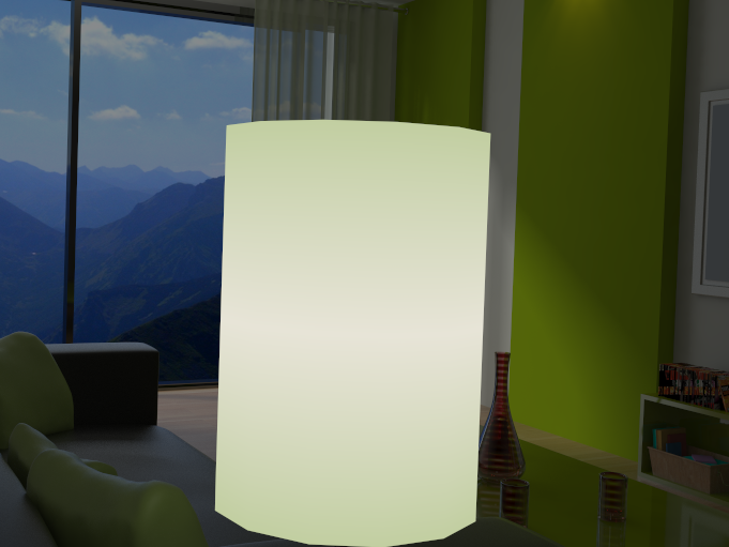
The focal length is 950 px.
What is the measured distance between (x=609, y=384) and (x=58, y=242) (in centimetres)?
843

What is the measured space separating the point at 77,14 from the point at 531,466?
3975 mm

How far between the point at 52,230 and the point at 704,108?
8946mm

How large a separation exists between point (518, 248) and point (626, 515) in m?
2.92

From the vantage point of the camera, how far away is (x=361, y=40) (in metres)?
6.39

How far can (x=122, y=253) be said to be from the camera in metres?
11.9

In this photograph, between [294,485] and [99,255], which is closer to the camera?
[294,485]

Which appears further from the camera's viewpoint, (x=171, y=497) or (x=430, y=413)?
(x=171, y=497)

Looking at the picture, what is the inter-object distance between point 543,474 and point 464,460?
2236 millimetres

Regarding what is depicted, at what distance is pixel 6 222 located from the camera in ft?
37.1

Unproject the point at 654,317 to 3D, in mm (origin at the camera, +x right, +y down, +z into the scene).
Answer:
(1379, 207, 4626)

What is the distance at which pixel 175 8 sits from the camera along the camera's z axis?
589 centimetres

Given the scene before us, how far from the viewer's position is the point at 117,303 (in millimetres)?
11893

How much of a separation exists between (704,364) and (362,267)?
3.97 m

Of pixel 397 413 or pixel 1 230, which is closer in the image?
pixel 397 413

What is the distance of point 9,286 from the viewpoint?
37.3 ft

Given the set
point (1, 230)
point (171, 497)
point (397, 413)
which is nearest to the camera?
point (397, 413)

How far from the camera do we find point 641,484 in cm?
304

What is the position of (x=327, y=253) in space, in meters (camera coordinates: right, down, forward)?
(-0.03, -0.02, 0.88)

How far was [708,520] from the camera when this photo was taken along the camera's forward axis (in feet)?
8.85

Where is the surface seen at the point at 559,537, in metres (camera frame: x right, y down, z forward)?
(0.50, 0.68, 2.49)

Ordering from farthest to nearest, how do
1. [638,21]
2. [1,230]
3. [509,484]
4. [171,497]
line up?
[1,230], [638,21], [509,484], [171,497]

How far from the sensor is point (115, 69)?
1168 centimetres
